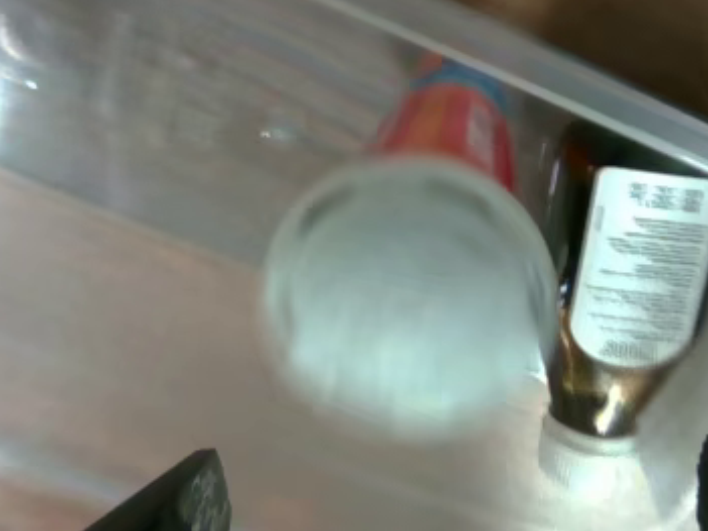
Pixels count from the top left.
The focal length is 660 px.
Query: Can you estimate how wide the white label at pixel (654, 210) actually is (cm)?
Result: 3.5 cm.
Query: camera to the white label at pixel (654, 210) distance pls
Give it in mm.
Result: 173 mm.
